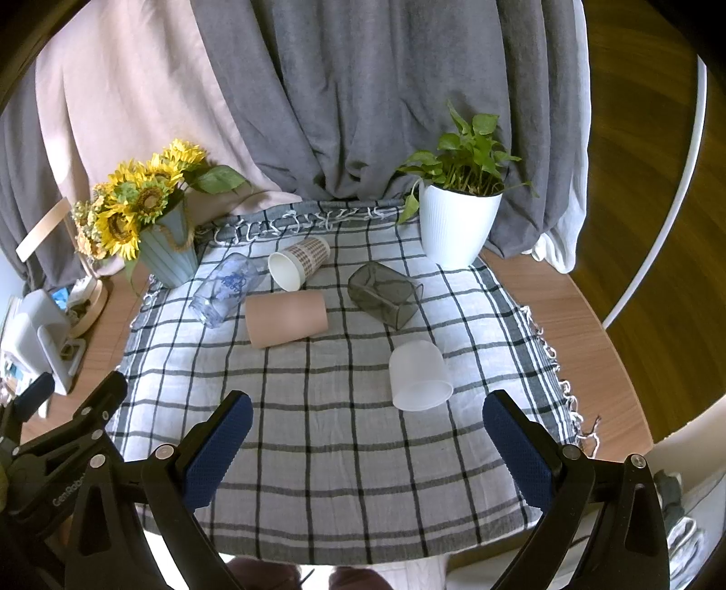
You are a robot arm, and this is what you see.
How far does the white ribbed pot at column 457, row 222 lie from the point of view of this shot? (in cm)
40.3 centimeters

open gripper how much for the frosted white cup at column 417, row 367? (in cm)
6.4 centimeters

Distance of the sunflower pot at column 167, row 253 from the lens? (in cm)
41.4 centimeters

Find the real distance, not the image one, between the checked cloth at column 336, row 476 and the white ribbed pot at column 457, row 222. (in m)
0.389 meters

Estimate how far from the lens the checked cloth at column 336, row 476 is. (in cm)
26.9 centimeters

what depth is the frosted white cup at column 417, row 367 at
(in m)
0.293 meters

